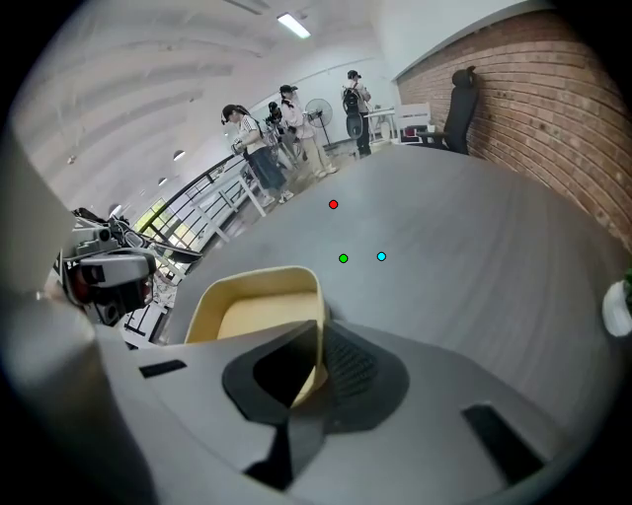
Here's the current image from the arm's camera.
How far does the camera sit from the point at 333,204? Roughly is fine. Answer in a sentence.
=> The distance between the lens and the point at 333,204 is 28 centimeters.
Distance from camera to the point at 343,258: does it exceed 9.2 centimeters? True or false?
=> true
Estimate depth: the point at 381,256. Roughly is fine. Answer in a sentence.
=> The z-distance from the camera to the point at 381,256 is 17 centimeters.
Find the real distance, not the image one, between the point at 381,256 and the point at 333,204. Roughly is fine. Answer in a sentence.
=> Measured in 3D, the distance from the point at 381,256 to the point at 333,204 is 15 centimeters.
